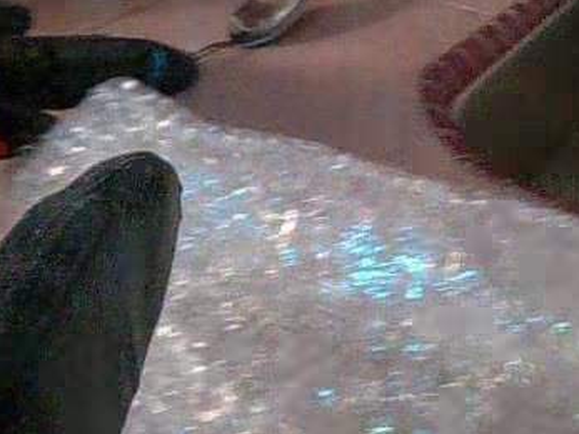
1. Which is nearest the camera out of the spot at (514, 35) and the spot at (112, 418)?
the spot at (112, 418)
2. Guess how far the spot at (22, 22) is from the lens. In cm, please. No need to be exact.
26 cm
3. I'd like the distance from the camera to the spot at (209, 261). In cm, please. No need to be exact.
17 cm
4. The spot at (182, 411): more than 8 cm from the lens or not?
yes
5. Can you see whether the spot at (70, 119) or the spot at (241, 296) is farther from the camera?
the spot at (70, 119)
